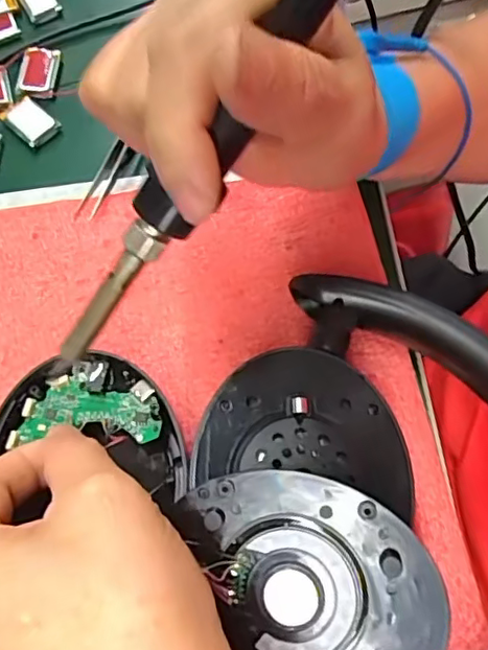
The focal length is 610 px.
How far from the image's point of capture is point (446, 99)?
0.832ft

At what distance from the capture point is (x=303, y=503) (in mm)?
188

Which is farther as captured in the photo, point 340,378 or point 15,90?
point 15,90

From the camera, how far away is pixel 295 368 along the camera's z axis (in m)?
0.22

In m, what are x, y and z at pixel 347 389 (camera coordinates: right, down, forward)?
(0.036, 0.022, 0.220)

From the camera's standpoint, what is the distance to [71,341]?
18.7 centimetres

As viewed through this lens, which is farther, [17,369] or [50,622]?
[17,369]

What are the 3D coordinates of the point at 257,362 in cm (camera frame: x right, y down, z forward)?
(0.4, 1.3, 22.1)

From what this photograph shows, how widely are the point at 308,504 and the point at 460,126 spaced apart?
0.560 feet

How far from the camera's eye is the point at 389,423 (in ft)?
0.71

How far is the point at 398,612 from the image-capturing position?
0.18 metres

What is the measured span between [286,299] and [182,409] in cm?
6.4

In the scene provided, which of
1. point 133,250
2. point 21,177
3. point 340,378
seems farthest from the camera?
point 21,177

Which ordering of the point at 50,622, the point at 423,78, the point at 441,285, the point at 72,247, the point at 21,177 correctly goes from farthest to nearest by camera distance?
1. the point at 441,285
2. the point at 21,177
3. the point at 72,247
4. the point at 423,78
5. the point at 50,622

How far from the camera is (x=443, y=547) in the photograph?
0.22 m

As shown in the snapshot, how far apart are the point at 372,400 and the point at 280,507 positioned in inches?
2.13

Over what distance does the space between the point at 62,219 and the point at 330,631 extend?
206 millimetres

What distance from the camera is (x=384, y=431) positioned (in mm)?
216

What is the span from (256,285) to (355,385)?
7.0cm

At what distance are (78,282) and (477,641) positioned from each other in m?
0.20

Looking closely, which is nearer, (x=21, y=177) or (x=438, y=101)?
(x=438, y=101)

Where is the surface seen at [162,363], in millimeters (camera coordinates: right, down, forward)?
(-35, 16, 255)

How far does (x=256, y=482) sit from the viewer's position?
19.0cm
